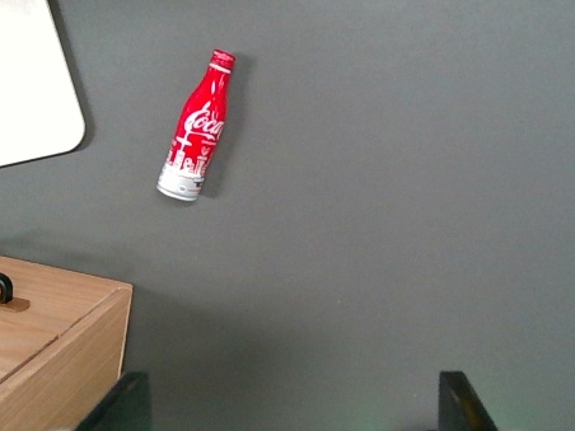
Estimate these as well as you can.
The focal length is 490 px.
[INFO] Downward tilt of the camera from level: 79°
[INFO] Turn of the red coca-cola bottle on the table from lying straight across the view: 70°
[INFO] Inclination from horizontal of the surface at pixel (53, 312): 89°
